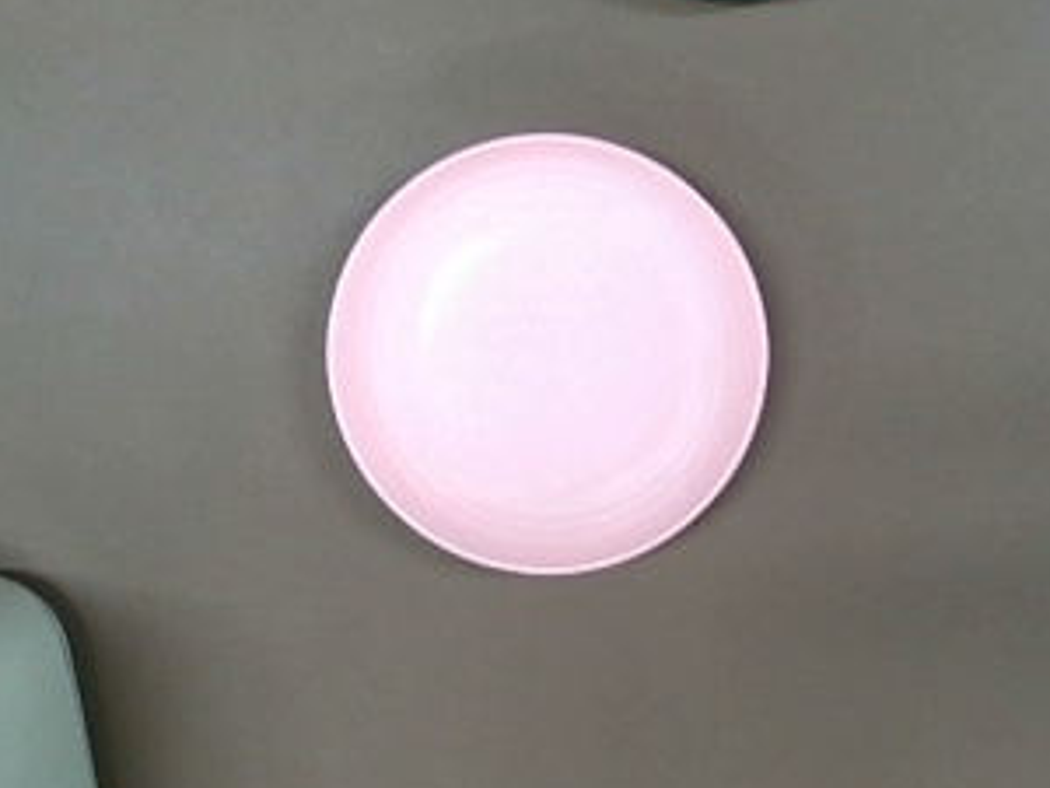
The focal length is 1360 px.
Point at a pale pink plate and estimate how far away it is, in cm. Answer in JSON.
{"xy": [547, 351], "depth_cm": 63.6}
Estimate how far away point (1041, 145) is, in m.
0.618
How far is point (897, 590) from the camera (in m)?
0.641
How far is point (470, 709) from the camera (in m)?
0.655
